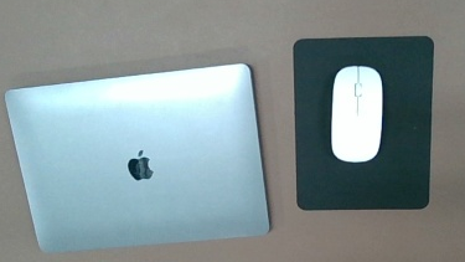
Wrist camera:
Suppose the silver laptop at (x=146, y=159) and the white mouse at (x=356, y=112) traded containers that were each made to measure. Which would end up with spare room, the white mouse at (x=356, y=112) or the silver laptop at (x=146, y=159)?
the white mouse

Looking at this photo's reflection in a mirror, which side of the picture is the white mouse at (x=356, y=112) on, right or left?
left

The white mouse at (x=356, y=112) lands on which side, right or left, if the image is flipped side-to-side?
left

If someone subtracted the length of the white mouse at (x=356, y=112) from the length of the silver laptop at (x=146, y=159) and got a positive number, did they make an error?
no

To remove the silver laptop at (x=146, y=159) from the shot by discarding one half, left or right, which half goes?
left

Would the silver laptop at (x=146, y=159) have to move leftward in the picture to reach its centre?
no

